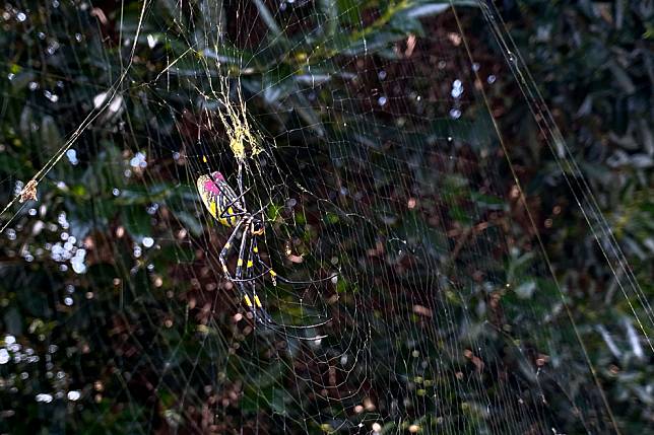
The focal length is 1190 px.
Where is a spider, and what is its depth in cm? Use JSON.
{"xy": [248, 246], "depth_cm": 34.8}
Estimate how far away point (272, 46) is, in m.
0.377
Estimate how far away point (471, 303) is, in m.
0.450
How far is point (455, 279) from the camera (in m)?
0.446
